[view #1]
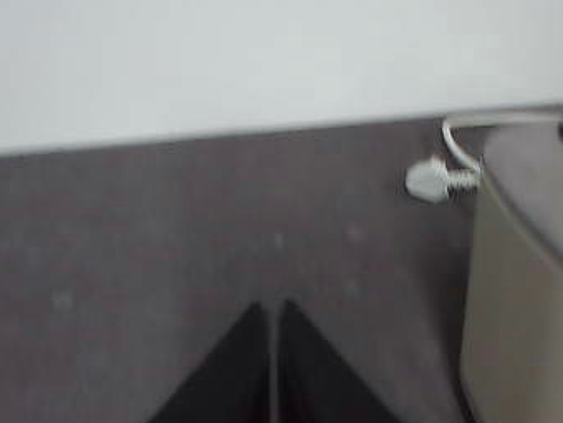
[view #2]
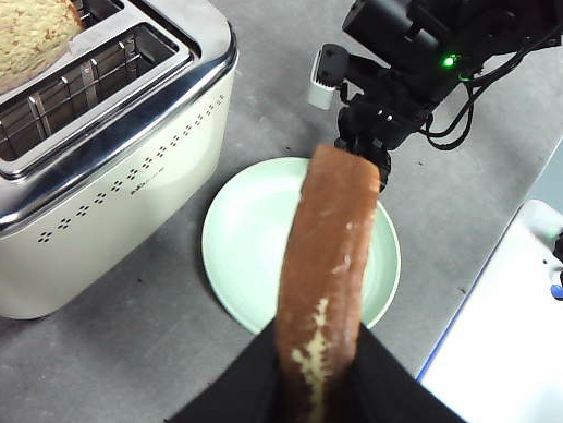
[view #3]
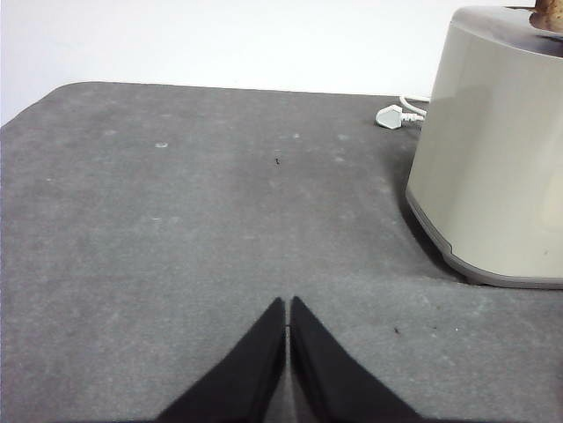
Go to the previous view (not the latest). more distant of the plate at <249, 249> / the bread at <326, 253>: the plate
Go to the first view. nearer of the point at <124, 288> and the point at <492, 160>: the point at <492, 160>
